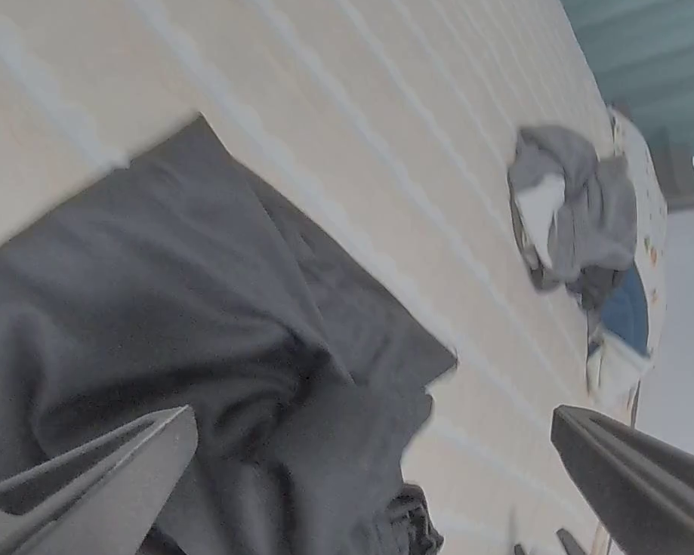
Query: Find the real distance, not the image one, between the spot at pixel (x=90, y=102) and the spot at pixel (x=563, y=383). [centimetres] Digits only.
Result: 64.9
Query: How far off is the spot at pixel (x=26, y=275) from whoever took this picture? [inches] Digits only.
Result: 4.9
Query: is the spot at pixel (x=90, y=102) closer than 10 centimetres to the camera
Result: nope
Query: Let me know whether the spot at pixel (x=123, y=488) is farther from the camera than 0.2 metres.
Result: nope
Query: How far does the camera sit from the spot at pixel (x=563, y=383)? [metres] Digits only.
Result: 0.548
